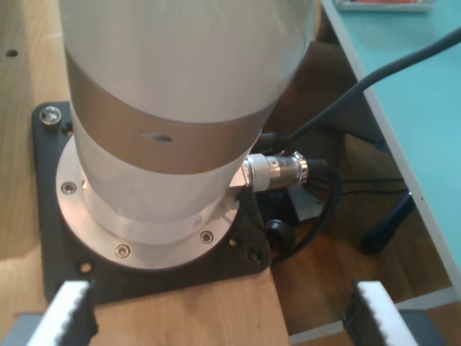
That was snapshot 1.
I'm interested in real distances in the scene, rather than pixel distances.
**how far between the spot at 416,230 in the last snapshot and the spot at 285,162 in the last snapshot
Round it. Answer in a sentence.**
A string stretched from the spot at 416,230 in the last snapshot to the spot at 285,162 in the last snapshot would measure 117 cm.

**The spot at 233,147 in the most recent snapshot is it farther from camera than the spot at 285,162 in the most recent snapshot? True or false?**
false

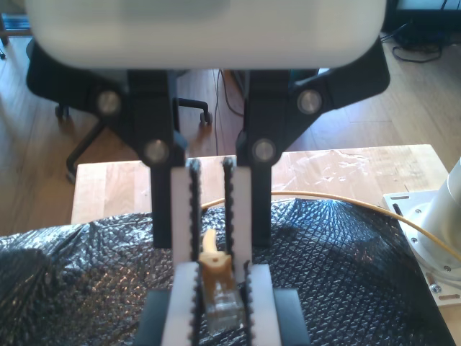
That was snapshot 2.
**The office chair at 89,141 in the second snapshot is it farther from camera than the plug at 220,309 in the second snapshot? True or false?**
true

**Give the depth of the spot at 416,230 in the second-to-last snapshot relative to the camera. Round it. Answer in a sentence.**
The range from the camera to the spot at 416,230 in the second-to-last snapshot is 133 cm.

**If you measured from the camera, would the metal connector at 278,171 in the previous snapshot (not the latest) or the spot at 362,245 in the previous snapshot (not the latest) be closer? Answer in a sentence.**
Out of the metal connector at 278,171 in the previous snapshot (not the latest) and the spot at 362,245 in the previous snapshot (not the latest), closest to the camera is the metal connector at 278,171 in the previous snapshot (not the latest).

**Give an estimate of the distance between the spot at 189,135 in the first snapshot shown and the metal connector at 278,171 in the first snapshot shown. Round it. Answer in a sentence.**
In the real scene, the spot at 189,135 in the first snapshot shown and the metal connector at 278,171 in the first snapshot shown are separated by 15 cm, point to point.

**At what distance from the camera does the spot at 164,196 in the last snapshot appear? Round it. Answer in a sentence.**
Along the camera's viewing axis, the spot at 164,196 in the last snapshot is 14 cm out.

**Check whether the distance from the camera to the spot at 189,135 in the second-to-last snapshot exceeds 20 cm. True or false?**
false

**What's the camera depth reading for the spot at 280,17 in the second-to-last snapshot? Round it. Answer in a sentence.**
From the lens, the spot at 280,17 in the second-to-last snapshot is about 12 cm away.

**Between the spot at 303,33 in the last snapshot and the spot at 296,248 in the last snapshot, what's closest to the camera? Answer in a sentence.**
Comparing the spot at 303,33 in the last snapshot and the spot at 296,248 in the last snapshot, the smaller distance from the camera belongs to the spot at 303,33 in the last snapshot.

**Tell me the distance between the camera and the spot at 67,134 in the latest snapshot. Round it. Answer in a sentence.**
From the lens, the spot at 67,134 in the latest snapshot is about 171 cm away.

